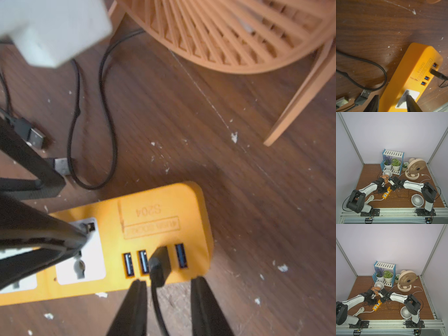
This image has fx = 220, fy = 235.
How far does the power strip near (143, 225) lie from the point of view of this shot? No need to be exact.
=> about 5 in
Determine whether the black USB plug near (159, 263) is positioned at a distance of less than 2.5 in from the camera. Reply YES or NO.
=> NO
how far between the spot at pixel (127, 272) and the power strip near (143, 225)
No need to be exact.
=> about 1 in
